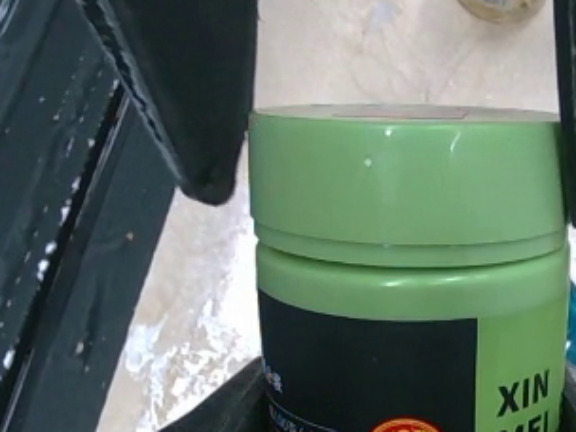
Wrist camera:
[request] What is the distance between the camera and the cap seen at (410, 171)? Measure in centimetres. Return JSON.
[reply] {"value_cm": 9.2}
[request] Tell me the distance between the spot at (504, 249) and the cap seen at (410, 171). Measure in centimetres. Return JSON.
[reply] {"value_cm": 1.7}
[request] camera to the spot at (268, 283) distance pls
Measure in centimetres. Return JSON.
[reply] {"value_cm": 10.9}
[request] Estimate the distance between the camera and the spot at (86, 48). Measure in centimetres. Return JSON.
[reply] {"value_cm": 38.3}
